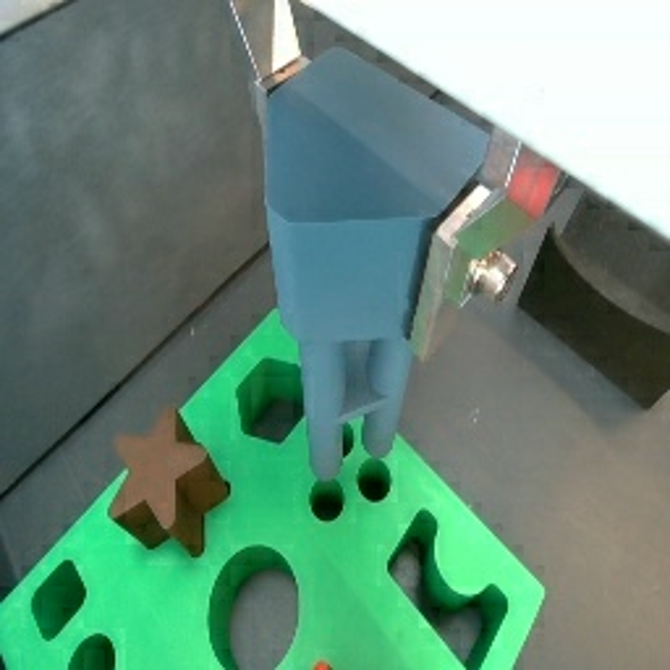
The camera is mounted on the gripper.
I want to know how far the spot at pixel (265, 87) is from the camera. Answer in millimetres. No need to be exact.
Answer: 142 mm
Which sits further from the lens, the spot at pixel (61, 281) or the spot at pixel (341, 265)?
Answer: the spot at pixel (61, 281)
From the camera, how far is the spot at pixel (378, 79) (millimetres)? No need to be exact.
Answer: 151 mm
